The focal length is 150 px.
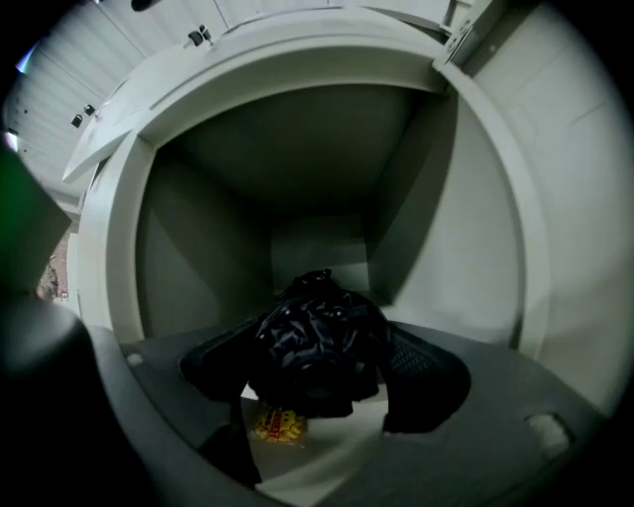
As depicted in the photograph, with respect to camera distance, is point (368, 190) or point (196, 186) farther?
point (368, 190)

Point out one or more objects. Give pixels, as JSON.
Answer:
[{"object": "umbrella", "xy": [315, 333]}, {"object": "locker", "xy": [466, 238]}]

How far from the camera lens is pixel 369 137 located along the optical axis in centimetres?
14.9

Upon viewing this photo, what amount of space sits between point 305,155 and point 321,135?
0.134 feet

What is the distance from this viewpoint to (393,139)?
14.9 centimetres

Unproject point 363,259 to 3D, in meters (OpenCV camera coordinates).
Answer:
(0.132, 0.030, 0.427)

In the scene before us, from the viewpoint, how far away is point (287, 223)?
449 mm

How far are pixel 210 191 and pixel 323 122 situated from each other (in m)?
0.195

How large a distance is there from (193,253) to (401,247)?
292 mm

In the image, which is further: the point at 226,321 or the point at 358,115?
the point at 226,321

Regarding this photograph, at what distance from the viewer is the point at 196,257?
0.572 feet

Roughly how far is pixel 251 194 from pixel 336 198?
7.12 inches

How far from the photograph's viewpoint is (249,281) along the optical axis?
313mm

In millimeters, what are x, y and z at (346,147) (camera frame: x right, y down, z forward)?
(36, -132, 168)

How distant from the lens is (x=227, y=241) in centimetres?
24.7

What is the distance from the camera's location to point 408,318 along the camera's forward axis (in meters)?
0.181

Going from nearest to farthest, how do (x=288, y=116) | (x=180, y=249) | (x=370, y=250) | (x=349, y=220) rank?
(x=288, y=116) < (x=180, y=249) < (x=370, y=250) < (x=349, y=220)

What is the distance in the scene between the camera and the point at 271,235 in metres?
0.451
